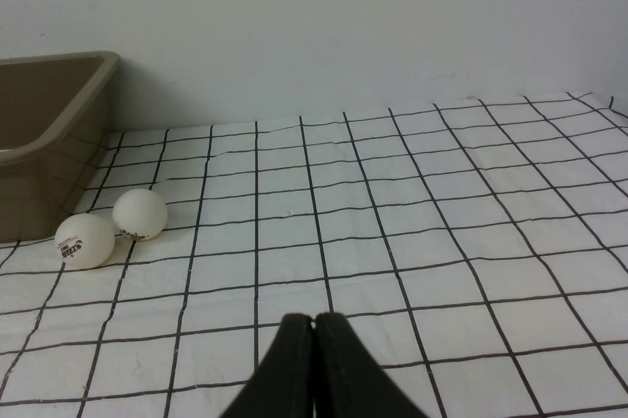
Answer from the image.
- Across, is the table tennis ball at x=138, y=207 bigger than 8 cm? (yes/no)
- No
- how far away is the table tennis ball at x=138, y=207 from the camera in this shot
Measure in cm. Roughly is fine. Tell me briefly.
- Depth: 40 cm.
